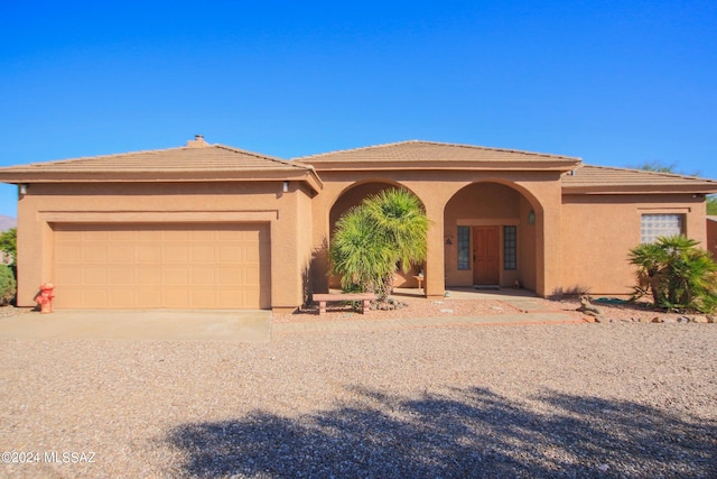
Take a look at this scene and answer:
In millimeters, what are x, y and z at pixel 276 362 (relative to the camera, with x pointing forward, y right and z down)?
(6102, -1277, 1911)

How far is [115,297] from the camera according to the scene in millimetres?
10031

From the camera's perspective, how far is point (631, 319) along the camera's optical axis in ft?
30.6

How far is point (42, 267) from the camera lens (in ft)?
32.5

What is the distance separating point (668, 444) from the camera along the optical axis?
11.8 ft

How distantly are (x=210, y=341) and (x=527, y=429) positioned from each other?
5.56 meters

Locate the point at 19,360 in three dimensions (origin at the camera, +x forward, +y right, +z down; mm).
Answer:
(6133, -5282, 1886)

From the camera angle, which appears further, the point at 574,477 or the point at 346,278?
the point at 346,278

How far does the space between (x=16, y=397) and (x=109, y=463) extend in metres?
2.41

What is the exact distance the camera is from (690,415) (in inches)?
167

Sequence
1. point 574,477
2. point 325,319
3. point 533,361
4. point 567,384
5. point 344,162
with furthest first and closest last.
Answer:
point 344,162
point 325,319
point 533,361
point 567,384
point 574,477

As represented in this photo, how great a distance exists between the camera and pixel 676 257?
396 inches

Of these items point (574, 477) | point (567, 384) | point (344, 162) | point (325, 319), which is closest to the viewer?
point (574, 477)

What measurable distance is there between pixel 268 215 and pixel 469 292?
7457 millimetres

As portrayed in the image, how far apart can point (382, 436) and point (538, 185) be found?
1051 centimetres

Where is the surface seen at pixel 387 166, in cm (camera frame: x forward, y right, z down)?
(1174, 85, -217)

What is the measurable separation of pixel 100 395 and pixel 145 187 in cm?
649

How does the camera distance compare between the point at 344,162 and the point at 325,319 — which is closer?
the point at 325,319

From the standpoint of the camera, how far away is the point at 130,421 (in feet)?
13.4

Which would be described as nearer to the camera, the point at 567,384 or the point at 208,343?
the point at 567,384

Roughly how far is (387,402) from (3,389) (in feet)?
15.8

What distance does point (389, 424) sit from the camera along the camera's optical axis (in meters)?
3.99

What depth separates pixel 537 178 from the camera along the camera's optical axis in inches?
476
